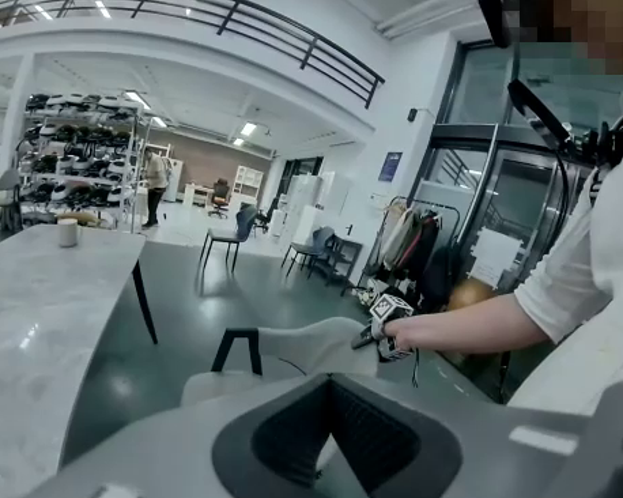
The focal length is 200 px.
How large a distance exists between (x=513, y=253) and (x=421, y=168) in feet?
6.194

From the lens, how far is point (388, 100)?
11.152 ft

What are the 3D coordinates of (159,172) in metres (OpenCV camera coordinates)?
(-2.770, -1.457, 3.345)

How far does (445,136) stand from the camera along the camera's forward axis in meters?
2.670

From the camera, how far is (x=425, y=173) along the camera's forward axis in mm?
2993

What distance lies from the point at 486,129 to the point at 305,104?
2758 mm

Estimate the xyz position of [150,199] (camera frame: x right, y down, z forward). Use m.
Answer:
(-3.076, -1.015, 3.490)

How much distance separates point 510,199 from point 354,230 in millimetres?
2436

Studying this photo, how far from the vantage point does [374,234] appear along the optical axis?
3224 millimetres

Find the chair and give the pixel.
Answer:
[295,346]

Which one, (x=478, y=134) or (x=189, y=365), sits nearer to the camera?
(x=189, y=365)

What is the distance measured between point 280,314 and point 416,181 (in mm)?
2833

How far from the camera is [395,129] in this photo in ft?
10.516

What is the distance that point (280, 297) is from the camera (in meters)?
2.456

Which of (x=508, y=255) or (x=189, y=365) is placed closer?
(x=189, y=365)

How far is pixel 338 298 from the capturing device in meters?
2.908

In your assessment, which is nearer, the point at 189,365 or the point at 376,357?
the point at 376,357

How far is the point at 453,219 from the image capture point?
97.87 inches
